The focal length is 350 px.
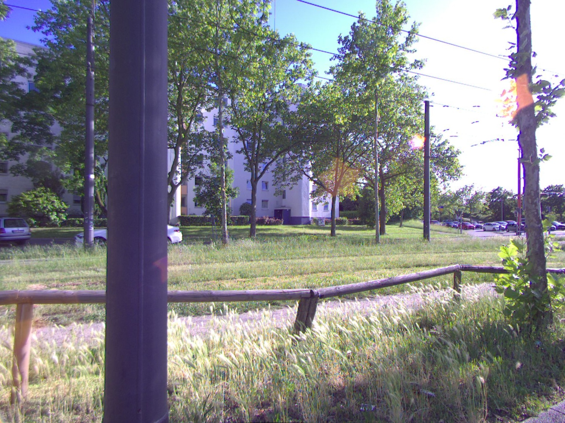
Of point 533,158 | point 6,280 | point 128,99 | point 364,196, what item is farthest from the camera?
point 364,196

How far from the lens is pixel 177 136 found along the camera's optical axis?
21071mm

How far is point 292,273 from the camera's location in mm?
8415

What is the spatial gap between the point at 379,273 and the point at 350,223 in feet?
139

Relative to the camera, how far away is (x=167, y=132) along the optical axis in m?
22.5

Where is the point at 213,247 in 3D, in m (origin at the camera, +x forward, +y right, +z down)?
(11.92, -2.39, 1.19)

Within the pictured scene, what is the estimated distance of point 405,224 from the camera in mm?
55782

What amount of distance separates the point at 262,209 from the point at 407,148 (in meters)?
26.0

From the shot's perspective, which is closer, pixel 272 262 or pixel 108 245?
pixel 272 262

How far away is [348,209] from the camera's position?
6868 cm

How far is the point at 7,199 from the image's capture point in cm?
3156

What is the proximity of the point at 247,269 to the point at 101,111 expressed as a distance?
7.07 m

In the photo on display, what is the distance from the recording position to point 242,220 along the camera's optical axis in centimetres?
4503

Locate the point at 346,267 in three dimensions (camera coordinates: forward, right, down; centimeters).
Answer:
(950, 175, 147)

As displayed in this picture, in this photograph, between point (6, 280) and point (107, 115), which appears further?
point (6, 280)

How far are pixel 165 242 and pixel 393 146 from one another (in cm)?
2404

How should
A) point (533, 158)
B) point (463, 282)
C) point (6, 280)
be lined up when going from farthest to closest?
point (463, 282)
point (6, 280)
point (533, 158)

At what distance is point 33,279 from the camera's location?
708 cm

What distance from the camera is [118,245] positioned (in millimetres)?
12889

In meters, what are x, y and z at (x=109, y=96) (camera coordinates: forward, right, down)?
(1.78, -0.89, -0.57)

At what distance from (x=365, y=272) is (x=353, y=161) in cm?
2869

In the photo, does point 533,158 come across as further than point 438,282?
No

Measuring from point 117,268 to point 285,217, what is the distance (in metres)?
43.7
